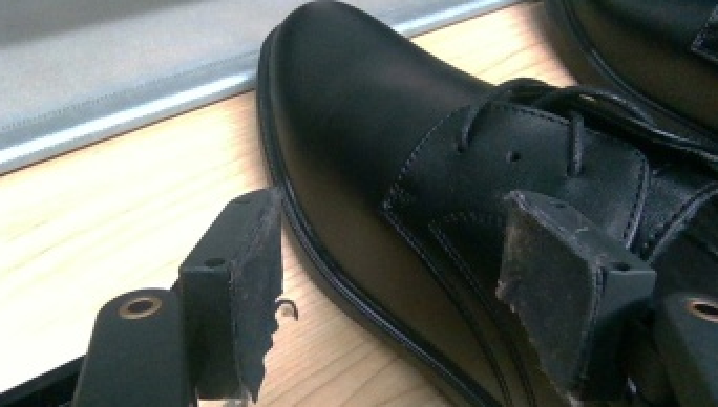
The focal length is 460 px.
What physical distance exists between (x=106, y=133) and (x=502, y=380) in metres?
0.205

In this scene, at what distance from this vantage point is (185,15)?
273 millimetres

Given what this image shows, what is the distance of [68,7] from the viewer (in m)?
0.264

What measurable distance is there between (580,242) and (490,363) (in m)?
0.061

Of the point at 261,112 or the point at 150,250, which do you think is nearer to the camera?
the point at 150,250

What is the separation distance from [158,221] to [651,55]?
0.271m

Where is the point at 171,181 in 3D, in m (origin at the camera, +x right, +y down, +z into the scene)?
(-0.088, -0.010, 0.213)

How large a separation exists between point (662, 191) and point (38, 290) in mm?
213

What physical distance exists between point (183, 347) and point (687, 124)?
11.01 inches

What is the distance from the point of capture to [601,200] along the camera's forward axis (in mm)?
105

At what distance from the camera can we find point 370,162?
162 millimetres

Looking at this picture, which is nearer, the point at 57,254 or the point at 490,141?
the point at 490,141

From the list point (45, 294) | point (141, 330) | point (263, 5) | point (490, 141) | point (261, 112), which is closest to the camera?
point (141, 330)

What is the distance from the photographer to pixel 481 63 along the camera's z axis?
0.293 metres

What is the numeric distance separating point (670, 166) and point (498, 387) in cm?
7.4

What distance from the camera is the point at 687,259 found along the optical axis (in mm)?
103

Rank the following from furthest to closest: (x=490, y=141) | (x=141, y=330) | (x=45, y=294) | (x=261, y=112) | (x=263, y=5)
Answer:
1. (x=263, y=5)
2. (x=261, y=112)
3. (x=45, y=294)
4. (x=490, y=141)
5. (x=141, y=330)

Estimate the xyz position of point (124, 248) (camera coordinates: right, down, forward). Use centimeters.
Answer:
(-10.0, 1.9, 19.2)

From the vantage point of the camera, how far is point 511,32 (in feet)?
1.045

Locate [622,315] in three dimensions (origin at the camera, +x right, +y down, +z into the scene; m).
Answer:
(0.043, 0.018, 0.074)

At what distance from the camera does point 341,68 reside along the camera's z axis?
19.5 cm

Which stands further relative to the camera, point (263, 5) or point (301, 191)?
point (263, 5)

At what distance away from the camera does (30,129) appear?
214mm
